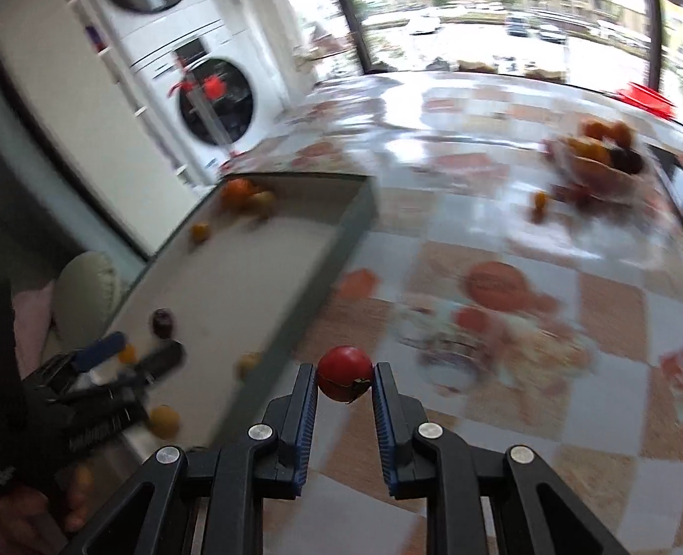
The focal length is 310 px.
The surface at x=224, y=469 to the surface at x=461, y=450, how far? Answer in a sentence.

It comes to 5.9 cm.

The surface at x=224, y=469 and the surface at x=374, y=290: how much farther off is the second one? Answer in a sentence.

The surface at x=374, y=290 is 16.9 cm farther back.

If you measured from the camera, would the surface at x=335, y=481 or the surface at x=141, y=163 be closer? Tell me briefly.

The surface at x=335, y=481, it seems.

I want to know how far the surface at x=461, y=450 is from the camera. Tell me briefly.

Looks like 6.5 cm.

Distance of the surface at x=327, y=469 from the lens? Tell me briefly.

About 15.8 cm from the camera.

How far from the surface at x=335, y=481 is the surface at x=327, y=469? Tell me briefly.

Close to 0.9 cm.

